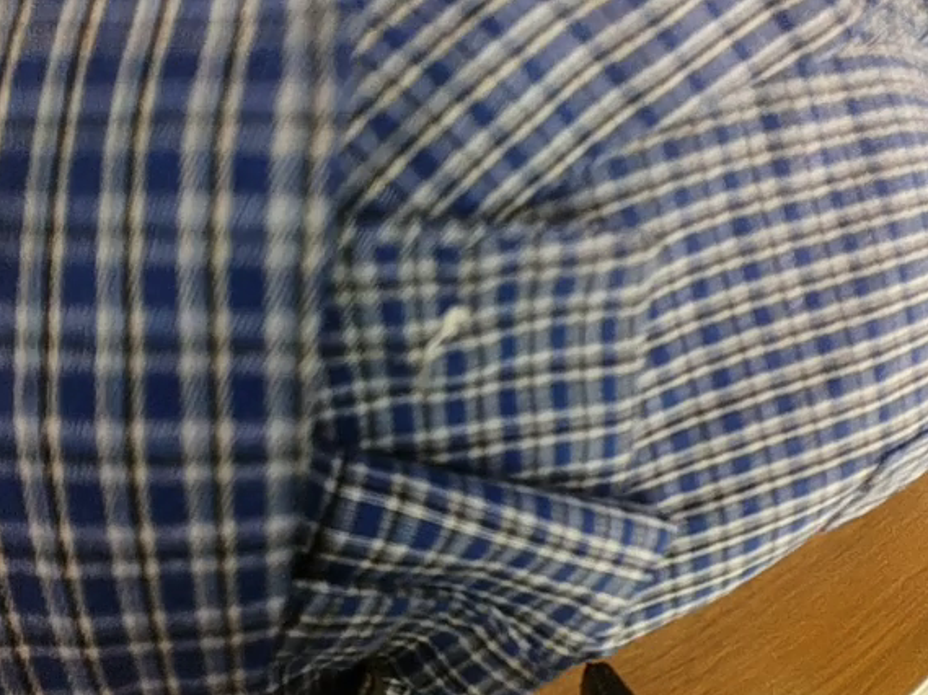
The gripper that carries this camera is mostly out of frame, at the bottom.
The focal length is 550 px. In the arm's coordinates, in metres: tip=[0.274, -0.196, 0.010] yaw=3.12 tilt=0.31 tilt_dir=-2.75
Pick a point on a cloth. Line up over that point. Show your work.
Cloth: pixel (431, 338)
Where the gripper would land: (481, 689)
Error right in the picture ≈ -0.007 m
Error up in the picture ≈ 0.066 m
Picture right, in the arm's axes = (cos(yaw), sin(yaw)) = (cos(3.12), sin(3.12)) = (-1.000, 0.022)
Picture up, in the arm's axes = (-sin(yaw), cos(yaw)) = (-0.022, -1.000)
Move = error right · picture right + error up · picture up = -0.007 · (-1.000, 0.022) + 0.066 · (-0.022, -1.000) = (0.006, -0.066) m
Goal = tip + move = (0.274, -0.196) + (0.006, -0.066) = (0.280, -0.262) m
Length of the move = √(0.006² + (-0.066)²) = 0.066 m
Already lined up (within 0.02 m)? 0.066 ≥ 0.02, so no
